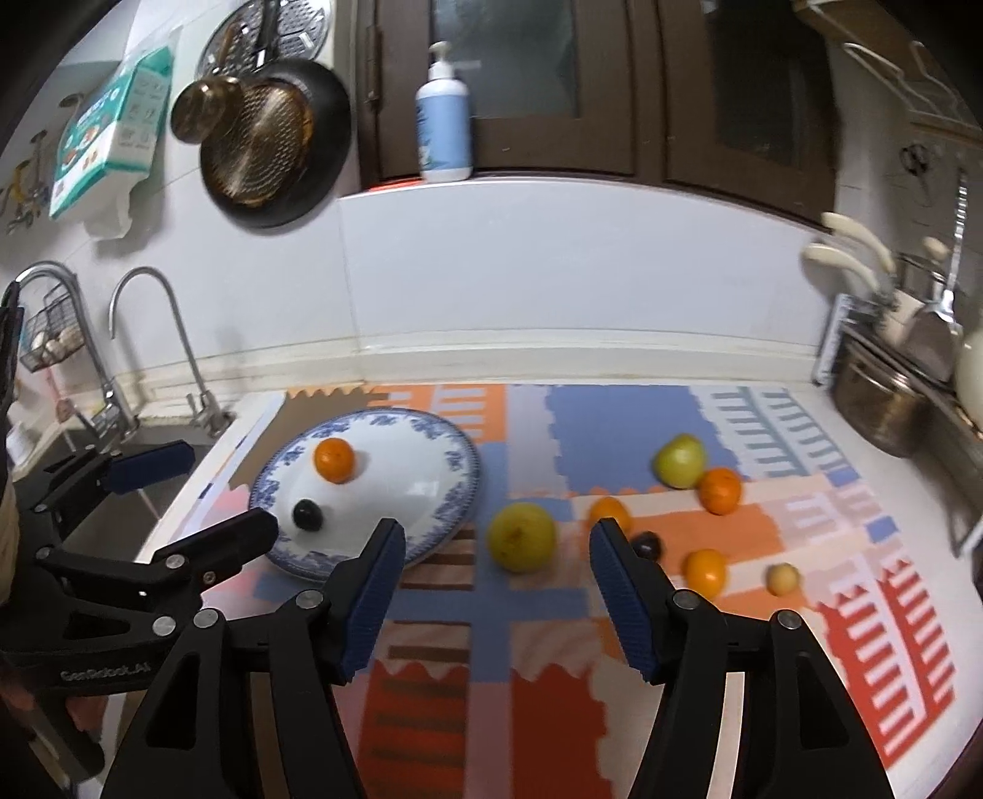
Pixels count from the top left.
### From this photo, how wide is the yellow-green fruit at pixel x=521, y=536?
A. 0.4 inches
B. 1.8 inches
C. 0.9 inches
B

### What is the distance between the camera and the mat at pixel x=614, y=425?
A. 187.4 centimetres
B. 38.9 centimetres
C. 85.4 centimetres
B

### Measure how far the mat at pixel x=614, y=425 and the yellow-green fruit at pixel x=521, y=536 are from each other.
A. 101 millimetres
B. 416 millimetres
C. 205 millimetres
C

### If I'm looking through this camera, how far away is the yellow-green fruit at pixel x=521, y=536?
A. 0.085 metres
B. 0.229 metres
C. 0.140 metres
B

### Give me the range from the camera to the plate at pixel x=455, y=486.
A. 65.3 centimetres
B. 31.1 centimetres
B

